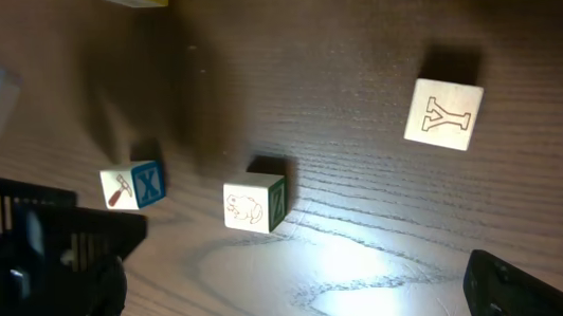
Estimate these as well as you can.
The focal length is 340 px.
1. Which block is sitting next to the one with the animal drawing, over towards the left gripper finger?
The block with a hammer picture on it is next to the animal block.
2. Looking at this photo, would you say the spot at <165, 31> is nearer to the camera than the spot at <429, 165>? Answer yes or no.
No.
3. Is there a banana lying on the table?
No, there isn't.
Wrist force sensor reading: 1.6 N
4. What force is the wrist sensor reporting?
The wrist sensor is reporting a force of 1.6 N.
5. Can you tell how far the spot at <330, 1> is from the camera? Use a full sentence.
The picture puts the spot at <330, 1> at a depth of 195 mm.
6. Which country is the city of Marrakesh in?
Morocco
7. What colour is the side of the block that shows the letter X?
The side with the X is blue.
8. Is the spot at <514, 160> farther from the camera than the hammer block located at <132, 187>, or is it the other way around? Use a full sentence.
Of the spot at <514, 160> and the hammer block located at <132, 187>, the more remote from the camera is the hammer block located at <132, 187>.
